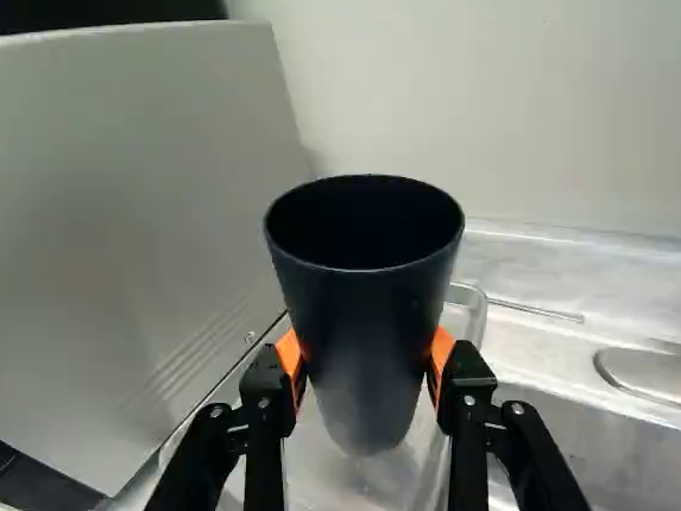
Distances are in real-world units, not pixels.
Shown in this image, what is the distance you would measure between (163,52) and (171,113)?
0.130 ft

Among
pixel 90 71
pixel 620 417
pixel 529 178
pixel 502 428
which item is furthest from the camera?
pixel 529 178

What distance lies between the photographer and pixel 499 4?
0.845 ft

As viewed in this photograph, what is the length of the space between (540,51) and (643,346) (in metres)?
0.319

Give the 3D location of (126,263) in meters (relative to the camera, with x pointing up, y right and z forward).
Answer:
(-0.007, -0.157, 0.222)

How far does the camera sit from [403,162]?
1.250ft

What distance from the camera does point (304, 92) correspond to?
1.319ft

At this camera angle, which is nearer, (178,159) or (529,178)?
(178,159)

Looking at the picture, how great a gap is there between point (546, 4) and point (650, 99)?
12.3 centimetres

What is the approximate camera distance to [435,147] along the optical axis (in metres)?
0.350

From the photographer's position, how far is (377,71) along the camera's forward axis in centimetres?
34.2

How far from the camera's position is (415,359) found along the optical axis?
0.370ft

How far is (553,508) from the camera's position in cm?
7.3

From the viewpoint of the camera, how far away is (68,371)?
0.198 m

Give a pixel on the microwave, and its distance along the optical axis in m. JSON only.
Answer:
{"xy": [126, 209], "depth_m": 0.219}

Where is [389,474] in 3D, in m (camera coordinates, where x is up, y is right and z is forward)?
(-0.185, 0.041, 0.222)

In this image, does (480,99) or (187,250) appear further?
(480,99)

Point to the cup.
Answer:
(370, 340)

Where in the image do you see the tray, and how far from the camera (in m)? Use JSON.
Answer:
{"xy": [329, 493], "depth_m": 0.220}

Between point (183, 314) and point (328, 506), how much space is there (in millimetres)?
204
